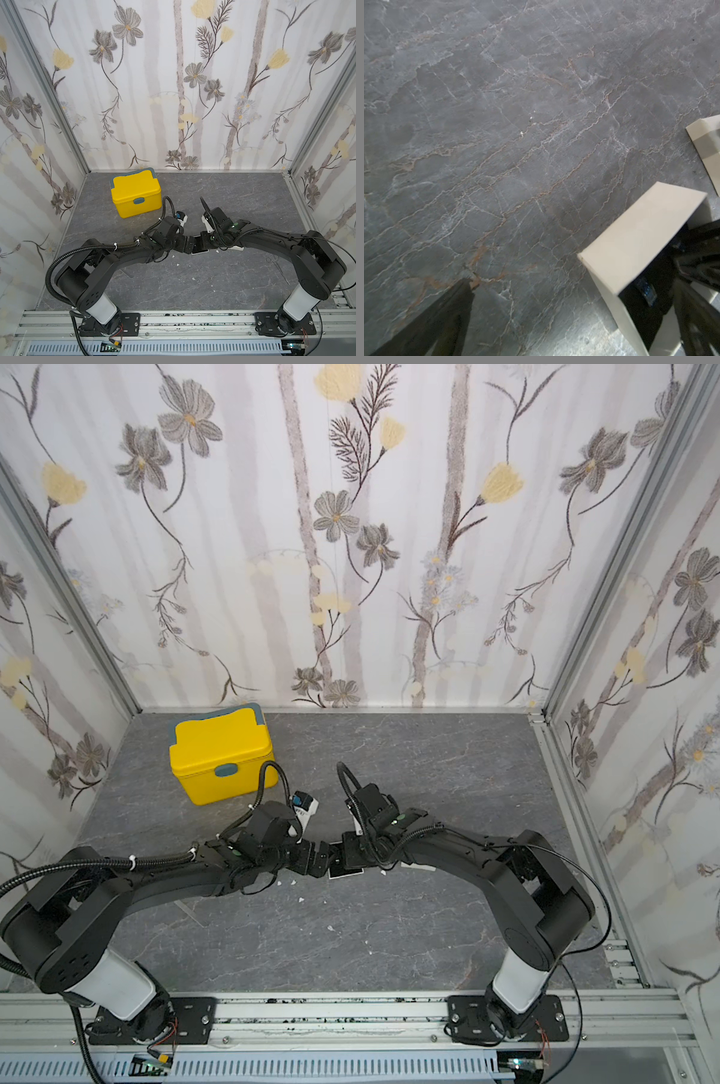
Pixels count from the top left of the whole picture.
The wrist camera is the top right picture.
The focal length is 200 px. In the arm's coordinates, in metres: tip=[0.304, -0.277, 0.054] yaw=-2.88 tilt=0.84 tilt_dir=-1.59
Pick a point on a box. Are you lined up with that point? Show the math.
Box: pixel (637, 237)
Going straight down, the gripper lands at: (552, 276)
Error right in the picture ≈ 0.034 m
Error up in the picture ≈ 0.022 m
Picture right, in the arm's axes = (cos(yaw), sin(yaw)) = (cos(-2.88), sin(-2.88)) = (-0.966, -0.259)
Picture up, in the arm's axes = (-sin(yaw), cos(yaw)) = (0.259, -0.966)
Move = error right × picture right + error up × picture up = 0.034 × (-0.966, -0.259) + 0.022 × (0.259, -0.966) = (-0.027, -0.030) m
Target = tip + move = (0.304, -0.277) + (-0.027, -0.030) = (0.277, -0.307) m
Length of the move = √((-0.027)² + (-0.030)²) = 0.040 m
Lined up (within 0.02 m)? 0.040 ≥ 0.02, so no
